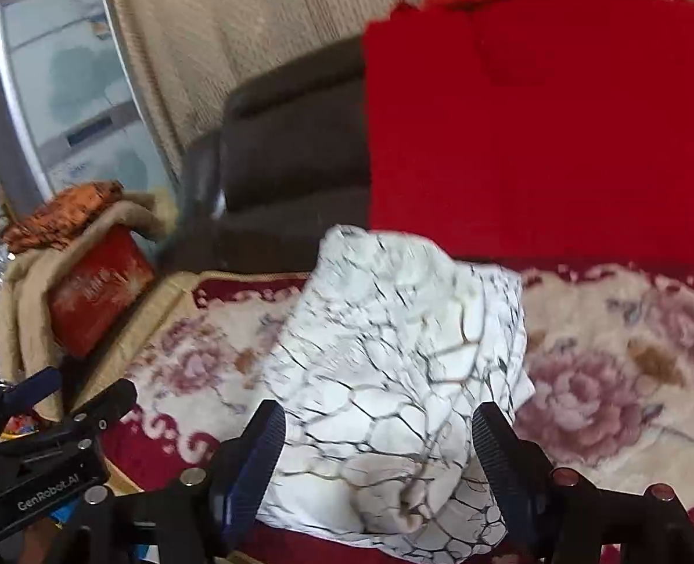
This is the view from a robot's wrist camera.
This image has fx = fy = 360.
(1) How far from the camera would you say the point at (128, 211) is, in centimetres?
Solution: Approximately 72.9 centimetres.
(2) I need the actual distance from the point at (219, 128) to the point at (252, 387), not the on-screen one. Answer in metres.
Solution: Approximately 0.908 metres.
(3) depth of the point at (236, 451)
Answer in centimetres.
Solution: Approximately 9.2 centimetres.
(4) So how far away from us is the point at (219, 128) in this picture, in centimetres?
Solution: Approximately 103.0 centimetres.
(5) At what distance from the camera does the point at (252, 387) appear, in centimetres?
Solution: Approximately 45.6 centimetres.
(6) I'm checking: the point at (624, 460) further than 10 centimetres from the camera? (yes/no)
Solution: Yes.
